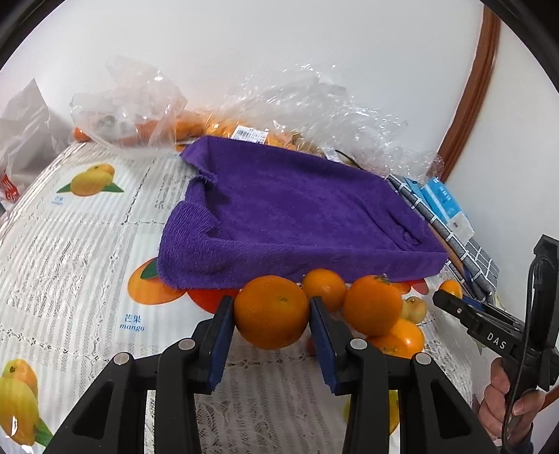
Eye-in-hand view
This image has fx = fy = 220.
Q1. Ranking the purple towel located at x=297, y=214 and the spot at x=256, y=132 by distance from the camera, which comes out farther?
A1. the spot at x=256, y=132

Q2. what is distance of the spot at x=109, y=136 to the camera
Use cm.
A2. 22.8cm

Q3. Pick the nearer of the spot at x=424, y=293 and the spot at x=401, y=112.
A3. the spot at x=424, y=293

